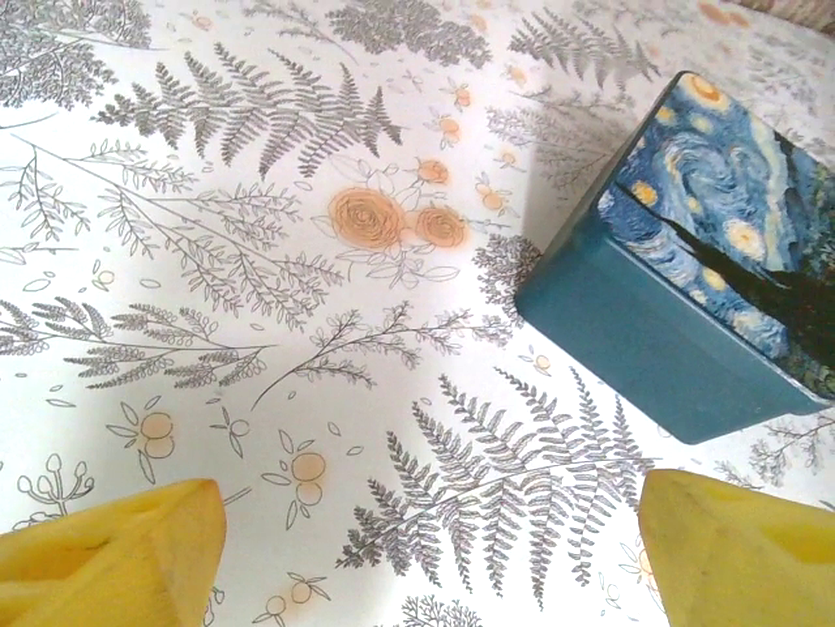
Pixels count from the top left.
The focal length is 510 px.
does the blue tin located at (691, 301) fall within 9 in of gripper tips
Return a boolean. true
